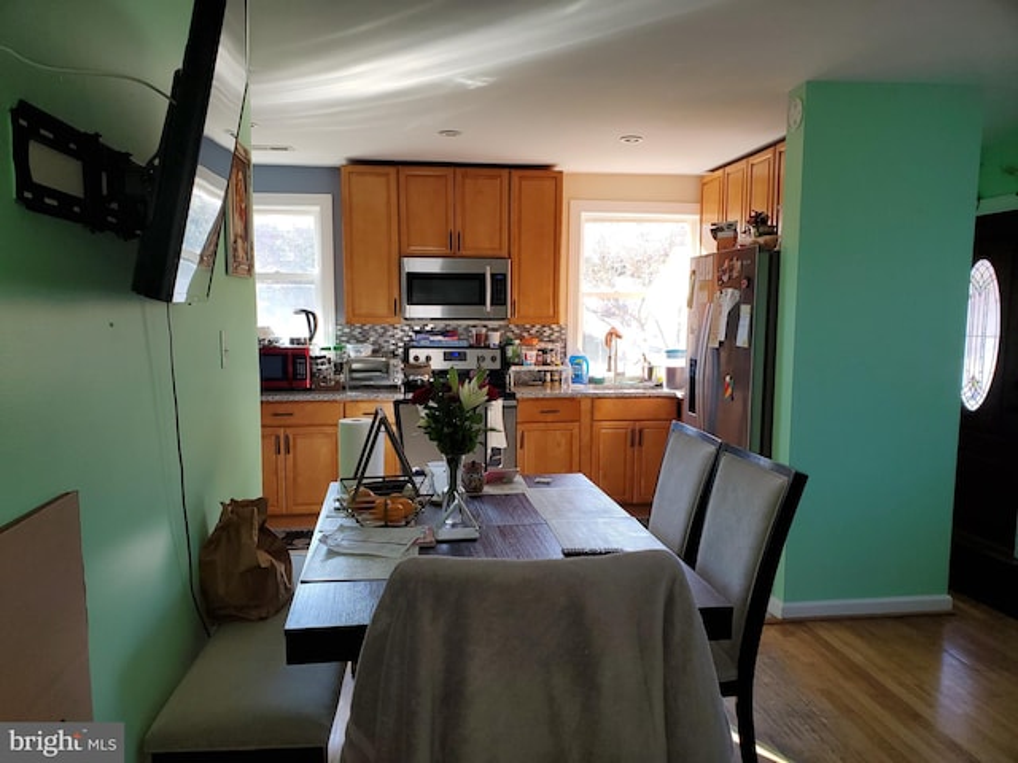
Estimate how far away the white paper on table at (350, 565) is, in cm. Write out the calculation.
Endpoints: (306, 555), (417, 555)
True size ≈ 26.8 cm
Apparent size = 417 - 306 = 111 px
Focal length ≈ 690 px
Depth = focal length * true size / apparent size = 690 * 26.8 / 111 = 166.6 cm
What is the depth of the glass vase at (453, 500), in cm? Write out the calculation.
Endpoints: (452, 456), (456, 541)
True size ≈ 24.1 cm
Apparent size = sqrt((456 - 452)^2 + (541 - 456)^2) = 85 px
Depth = focal length * true size / apparent size = 690 * 24.1 / 85 = 195.6 cm
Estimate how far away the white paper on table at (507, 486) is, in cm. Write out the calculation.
Endpoints: (482, 491), (526, 487)
True size ≈ 15.6 cm
Apparent size = sqrt((526 - 482)^2 + (491 - 487)^2) = 44 px
Depth = focal length * true size / apparent size = 690 * 15.6 / 44 = 244.6 cm
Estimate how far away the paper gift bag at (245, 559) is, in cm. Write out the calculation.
Endpoints: (247, 498), (247, 621)
True size ≈ 35.8 cm
Apparent size = 621 - 498 = 123 px
Depth = focal length * true size / apparent size = 690 * 35.8 / 123 = 200.8 cm
